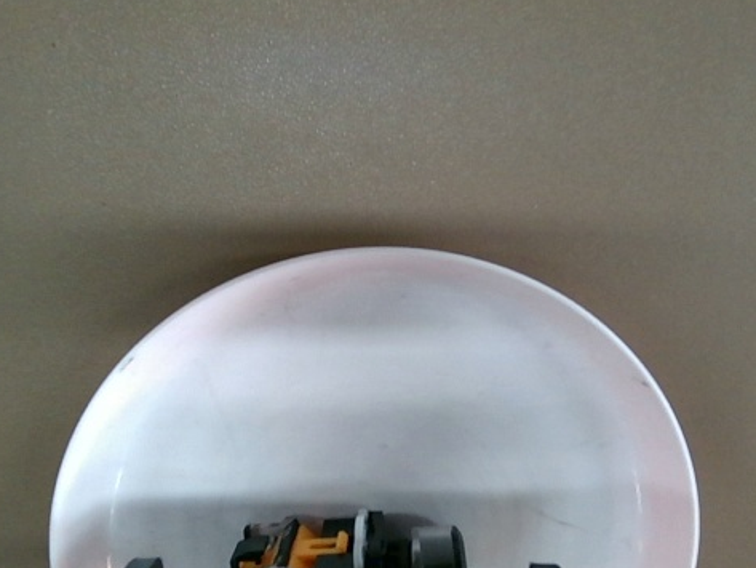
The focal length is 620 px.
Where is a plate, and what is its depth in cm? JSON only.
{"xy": [425, 383], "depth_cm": 17.9}
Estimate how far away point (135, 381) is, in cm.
16.7
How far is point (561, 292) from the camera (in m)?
0.179
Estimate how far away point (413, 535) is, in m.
0.182
